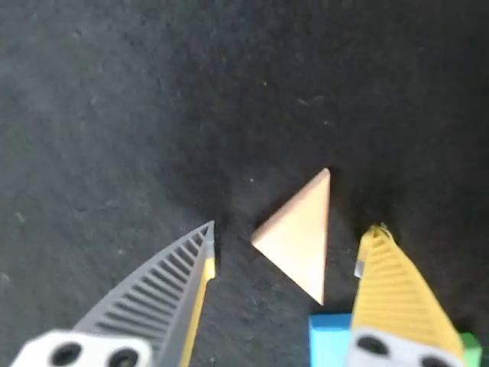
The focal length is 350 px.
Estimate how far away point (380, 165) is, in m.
0.116
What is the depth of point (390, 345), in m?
0.072
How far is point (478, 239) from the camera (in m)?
0.121
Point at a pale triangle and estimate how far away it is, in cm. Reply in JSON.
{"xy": [297, 237], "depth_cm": 12.1}
